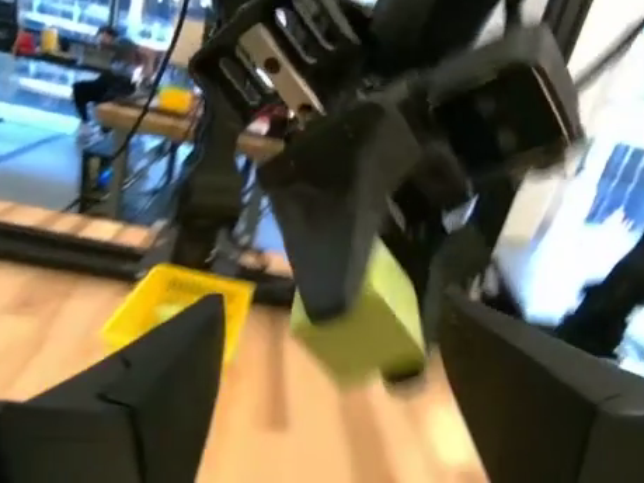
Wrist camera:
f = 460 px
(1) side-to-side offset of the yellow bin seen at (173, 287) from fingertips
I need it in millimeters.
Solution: left 143 millimeters
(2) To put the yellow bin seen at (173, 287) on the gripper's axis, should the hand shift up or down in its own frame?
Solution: down
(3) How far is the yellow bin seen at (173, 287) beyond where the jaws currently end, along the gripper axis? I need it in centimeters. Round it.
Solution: 37 centimeters
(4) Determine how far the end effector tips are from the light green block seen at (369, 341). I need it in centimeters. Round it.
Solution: 3 centimeters
